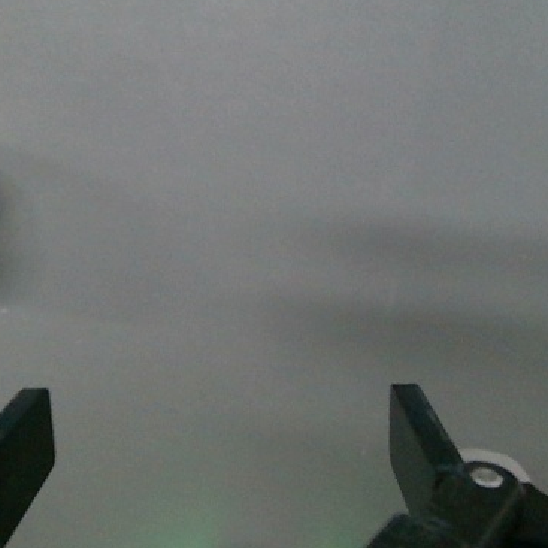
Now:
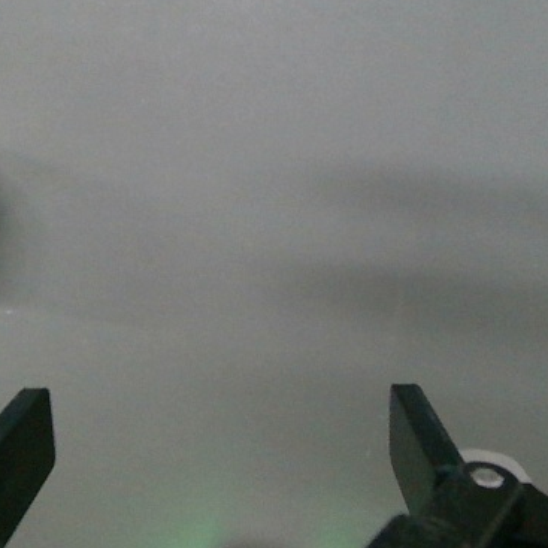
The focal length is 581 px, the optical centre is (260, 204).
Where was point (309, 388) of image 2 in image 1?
[304, 386]
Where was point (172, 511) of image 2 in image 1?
[165, 518]
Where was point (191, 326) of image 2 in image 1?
[186, 323]
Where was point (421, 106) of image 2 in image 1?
[410, 101]
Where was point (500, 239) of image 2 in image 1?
[490, 231]
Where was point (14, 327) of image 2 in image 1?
[8, 327]
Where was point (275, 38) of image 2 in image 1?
[268, 35]
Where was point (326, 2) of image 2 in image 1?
[316, 0]
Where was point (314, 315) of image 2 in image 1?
[307, 311]
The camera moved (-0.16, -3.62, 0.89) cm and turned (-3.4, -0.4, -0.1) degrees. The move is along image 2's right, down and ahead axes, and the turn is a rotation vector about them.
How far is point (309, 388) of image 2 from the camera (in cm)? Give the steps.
In image 1: (304, 386)
Lens distortion: small
With the camera's turn undone = (304, 386) rotated by (3.4, 0.4, 0.1) degrees = (307, 349)
Disparity in y = 349 - 388 = -39 px
Pixels from centre = 349 - 204 = 145 px
Depth = (focal length × move down - pixels from centre × move ahead) / disparity = (581 × (-3.62) - 145 × 0.89) / (-39) = (-2103.22 - 129.05) / (-39) = -2232.27 / (-39) = 57.2 cm
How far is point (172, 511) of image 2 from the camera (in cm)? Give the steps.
In image 1: (165, 518)
Lens distortion: small
With the camera's turn undone = (165, 518) rotated by (3.4, 0.4, 0.1) degrees = (171, 474)
Disparity in y = 474 - 511 = -37 px
Pixels from centre = 474 - 204 = 270 px
Depth = (focal length × move down - pixels from centre × move ahead) / disparity = (581 × (-3.62) - 270 × 0.89) / (-37) = (-2103.22 - 240.3) / (-37) = -2343.52 / (-37) = 63.3 cm
